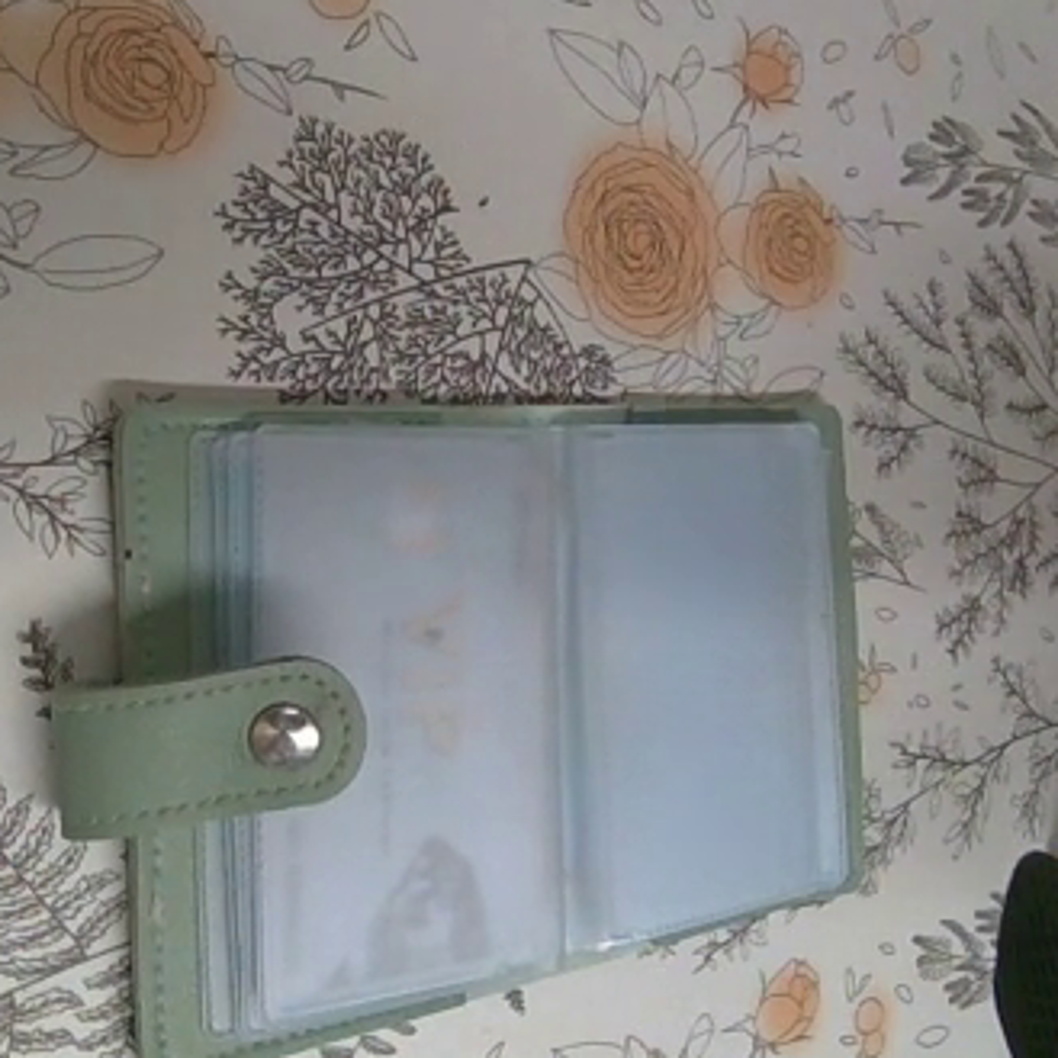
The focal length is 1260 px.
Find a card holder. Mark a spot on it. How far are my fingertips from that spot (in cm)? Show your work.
Where the fingertips would meet: at (443, 917), depth: about 9.4 cm
Card holder: at (490, 712), depth: about 21.7 cm
Forward = object depth - fingertip depth = 21.7 - 9.4 = 12.3 cm
Right of the fingertips: about 1.1 cm
Down from the fingertips: about 1.0 cm
Distance = sqrt(forward^2 + right^2 + down^2) = sqrt(12.3^2 + 1.1^2 + 1.0^2) = 12.4 cm
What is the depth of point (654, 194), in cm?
25.3
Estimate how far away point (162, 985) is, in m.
0.190
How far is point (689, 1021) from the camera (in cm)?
24.8
